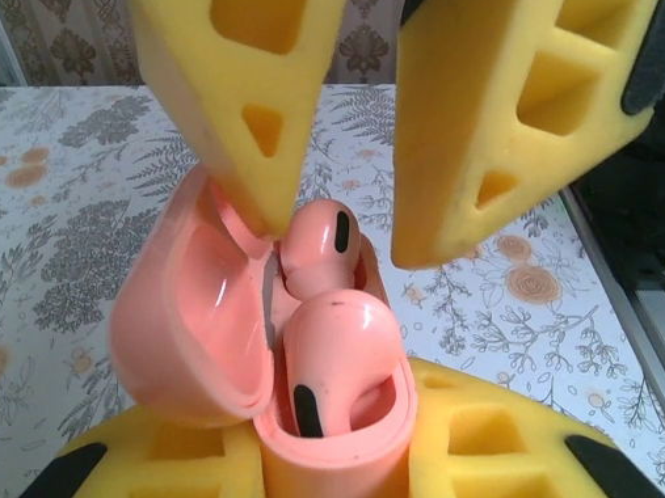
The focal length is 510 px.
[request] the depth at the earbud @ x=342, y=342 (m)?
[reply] Maybe 0.063 meters.
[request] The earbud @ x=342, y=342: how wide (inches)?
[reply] That'd be about 0.6 inches.
